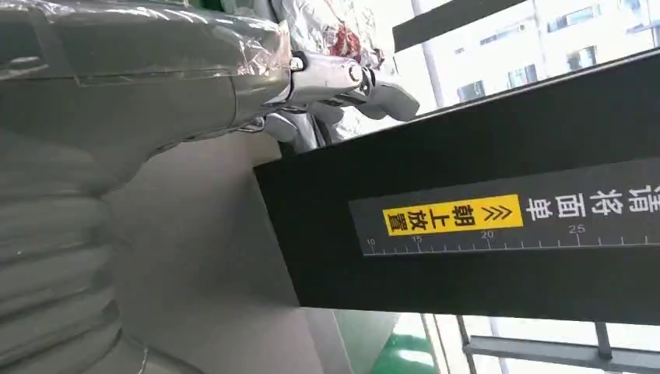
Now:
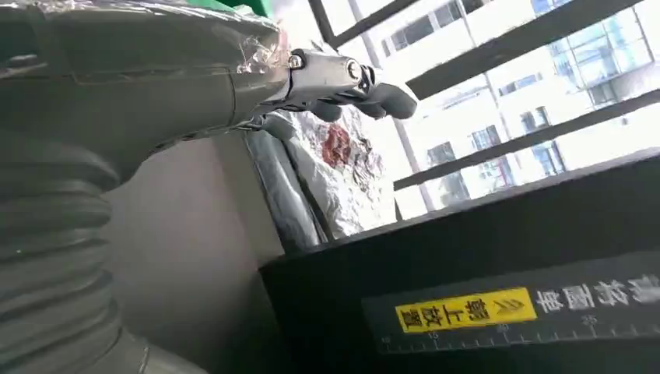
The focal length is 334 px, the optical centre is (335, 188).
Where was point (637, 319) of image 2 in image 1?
[628, 229]
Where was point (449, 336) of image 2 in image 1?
[432, 240]
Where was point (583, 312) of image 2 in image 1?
[572, 221]
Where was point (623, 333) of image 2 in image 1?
[610, 243]
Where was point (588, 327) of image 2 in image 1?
[574, 236]
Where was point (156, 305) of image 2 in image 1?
[144, 183]
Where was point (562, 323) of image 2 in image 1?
[548, 231]
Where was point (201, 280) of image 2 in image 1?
[193, 169]
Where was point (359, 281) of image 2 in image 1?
[349, 183]
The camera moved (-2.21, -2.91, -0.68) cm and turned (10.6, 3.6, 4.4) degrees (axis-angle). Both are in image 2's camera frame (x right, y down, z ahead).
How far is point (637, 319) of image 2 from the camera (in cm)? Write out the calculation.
Match in image 1: (628, 229)
Lens distortion: small
Corrected for the turn = (628, 229) rotated by (-10.6, -3.6, -4.4) degrees = (606, 268)
Disparity in y = 268 - 319 = -51 px
Pixels from centre = 268 - 188 = 80 px
Depth = (focal length * move down - pixels from centre * move ahead) / disparity = (334 * (-2.91) - 80 * (-0.68)) / (-51) = (-971.94 - (-54.4)) / (-51) = -917.54 / (-51) = 18.0 cm
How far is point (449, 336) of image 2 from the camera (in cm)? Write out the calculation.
Match in image 1: (432, 240)
Lens distortion: small
Corrected for the turn = (432, 240) rotated by (-10.6, -3.6, -4.4) degrees = (420, 297)
Disparity in y = 297 - 336 = -39 px
Pixels from centre = 297 - 188 = 109 px
Depth = (focal length * move down - pixels from centre * move ahead) / disparity = (334 * (-2.91) - 109 * (-0.68)) / (-39) = (-971.94 - (-74.12)) / (-39) = -897.82 / (-39) = 23.0 cm
